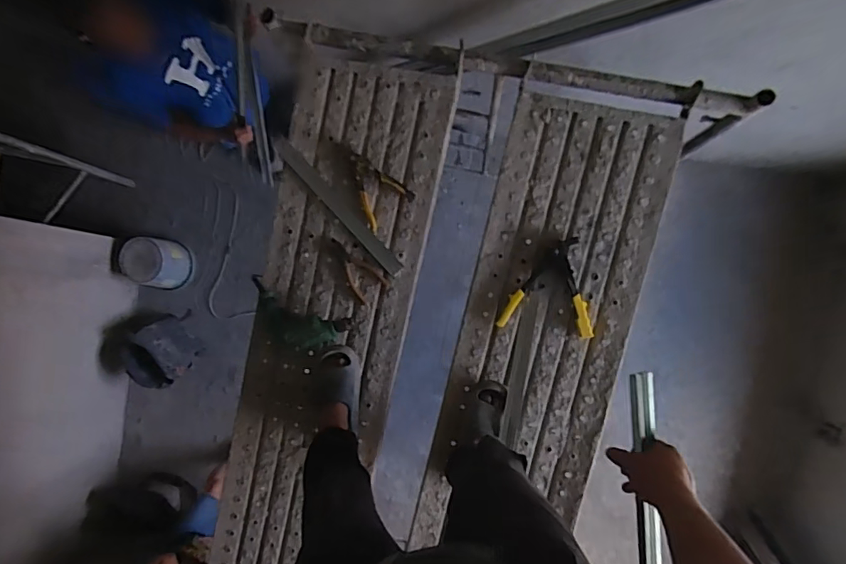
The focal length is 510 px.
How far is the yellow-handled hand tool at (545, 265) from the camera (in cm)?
128.0
